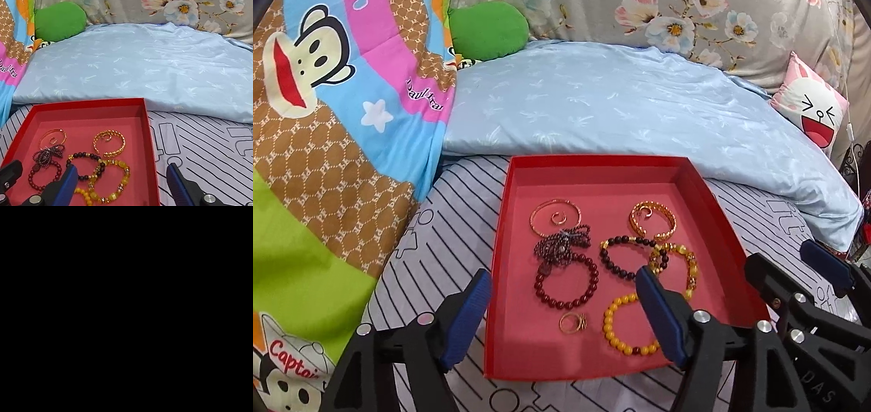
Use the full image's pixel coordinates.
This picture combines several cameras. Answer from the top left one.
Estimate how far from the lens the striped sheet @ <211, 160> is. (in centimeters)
23.8
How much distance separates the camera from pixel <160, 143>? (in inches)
10.9
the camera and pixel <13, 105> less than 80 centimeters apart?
yes
